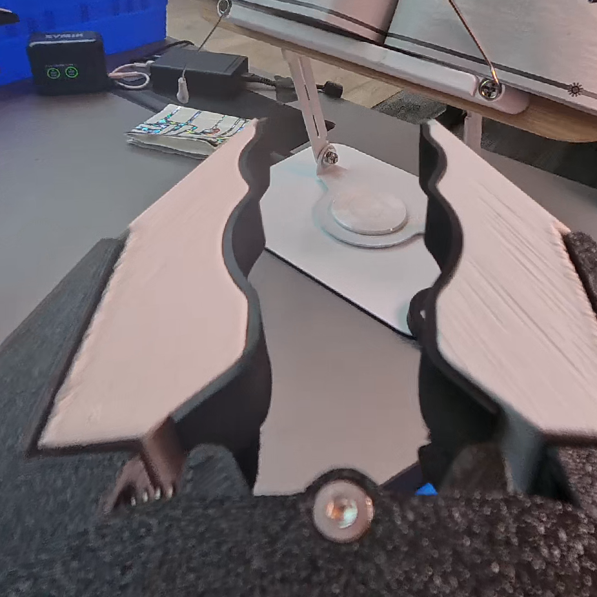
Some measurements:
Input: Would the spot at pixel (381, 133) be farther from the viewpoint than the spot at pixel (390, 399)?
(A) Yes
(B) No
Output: (A) Yes
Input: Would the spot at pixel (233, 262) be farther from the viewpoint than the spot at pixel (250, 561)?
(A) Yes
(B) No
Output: (A) Yes
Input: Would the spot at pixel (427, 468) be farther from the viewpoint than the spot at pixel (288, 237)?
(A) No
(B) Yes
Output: (A) No
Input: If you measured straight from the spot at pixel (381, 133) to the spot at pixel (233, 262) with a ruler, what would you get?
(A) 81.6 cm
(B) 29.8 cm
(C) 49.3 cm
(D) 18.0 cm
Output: (C) 49.3 cm
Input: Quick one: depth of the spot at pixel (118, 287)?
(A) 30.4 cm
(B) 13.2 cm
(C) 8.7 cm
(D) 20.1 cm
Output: (C) 8.7 cm
